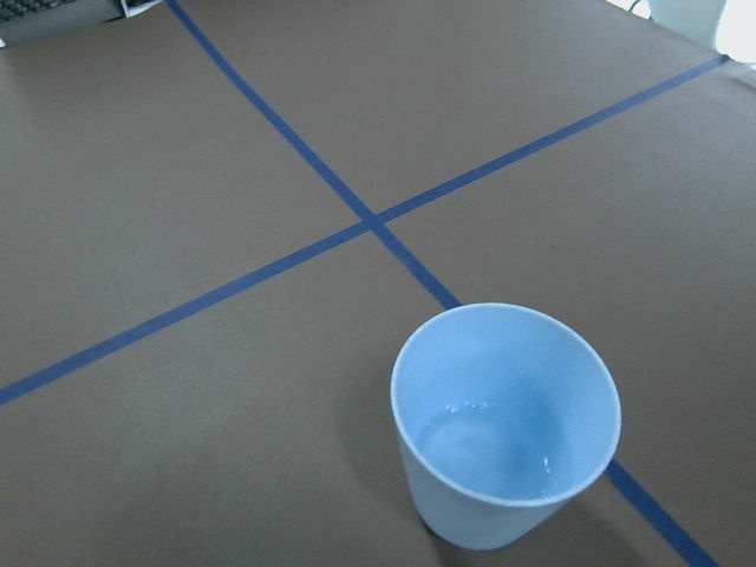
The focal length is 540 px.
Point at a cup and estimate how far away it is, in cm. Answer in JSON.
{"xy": [504, 401], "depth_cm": 23.7}
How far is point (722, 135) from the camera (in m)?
0.453
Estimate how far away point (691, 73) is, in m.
0.530
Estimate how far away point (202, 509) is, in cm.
24.1
